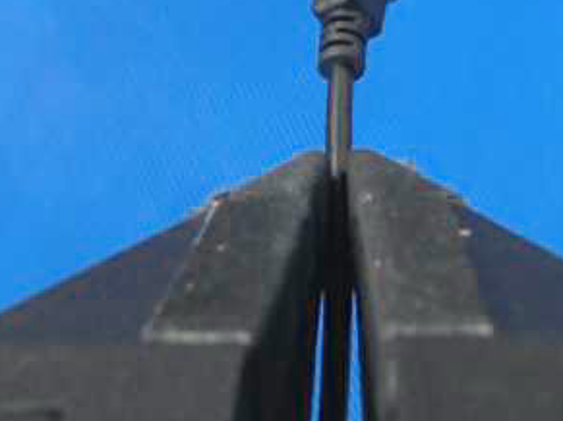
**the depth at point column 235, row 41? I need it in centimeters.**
26.2 cm.

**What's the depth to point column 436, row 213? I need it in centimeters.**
12.0 cm.

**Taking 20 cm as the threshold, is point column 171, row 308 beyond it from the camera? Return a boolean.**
False

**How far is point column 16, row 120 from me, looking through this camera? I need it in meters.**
0.259 m.

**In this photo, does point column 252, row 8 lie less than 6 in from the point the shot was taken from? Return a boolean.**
False

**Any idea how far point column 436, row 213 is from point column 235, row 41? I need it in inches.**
5.9 in.

